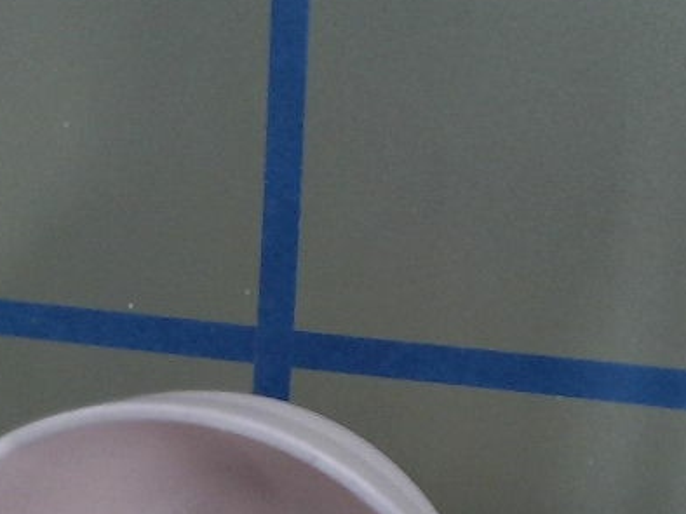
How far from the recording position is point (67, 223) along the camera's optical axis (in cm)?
22.2

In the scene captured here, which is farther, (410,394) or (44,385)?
(44,385)

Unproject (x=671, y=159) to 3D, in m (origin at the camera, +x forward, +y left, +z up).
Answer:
(0.186, -0.078, 0.023)

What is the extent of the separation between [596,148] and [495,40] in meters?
0.036

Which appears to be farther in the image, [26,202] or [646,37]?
[26,202]

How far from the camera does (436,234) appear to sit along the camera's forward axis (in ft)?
0.651

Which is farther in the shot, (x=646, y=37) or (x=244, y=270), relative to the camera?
(x=244, y=270)

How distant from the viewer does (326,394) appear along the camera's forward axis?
0.691 ft

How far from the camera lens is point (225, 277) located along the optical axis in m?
0.214

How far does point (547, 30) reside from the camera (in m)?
0.190

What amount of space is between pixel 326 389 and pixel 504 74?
92 mm

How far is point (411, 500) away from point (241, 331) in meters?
0.070

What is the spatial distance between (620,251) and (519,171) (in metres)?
0.031

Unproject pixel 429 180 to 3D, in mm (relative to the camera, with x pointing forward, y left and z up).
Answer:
(198, -21, 19)

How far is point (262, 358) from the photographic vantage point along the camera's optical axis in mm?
214

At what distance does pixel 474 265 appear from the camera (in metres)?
0.197

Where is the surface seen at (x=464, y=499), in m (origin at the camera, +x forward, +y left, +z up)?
(0.203, -0.031, -0.062)

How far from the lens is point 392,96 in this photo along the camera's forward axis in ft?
0.651

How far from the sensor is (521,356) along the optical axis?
0.197 metres

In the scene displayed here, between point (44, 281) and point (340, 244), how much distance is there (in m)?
0.082

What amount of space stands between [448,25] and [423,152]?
0.103 ft
